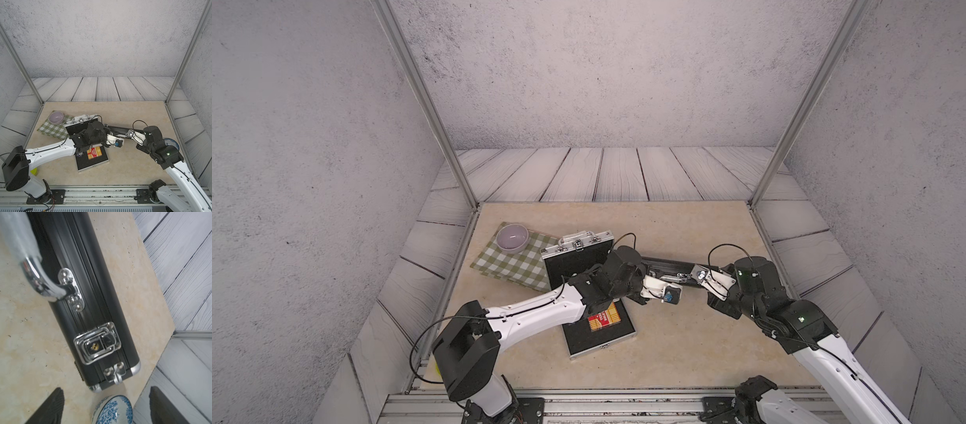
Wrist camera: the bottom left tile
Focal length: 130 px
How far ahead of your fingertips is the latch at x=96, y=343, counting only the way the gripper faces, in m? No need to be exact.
0.03 m ahead.

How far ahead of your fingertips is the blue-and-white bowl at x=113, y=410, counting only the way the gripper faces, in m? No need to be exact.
0.12 m ahead.

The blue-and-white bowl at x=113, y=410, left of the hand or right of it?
Right, I think.

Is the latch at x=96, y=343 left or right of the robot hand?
Left, I think.

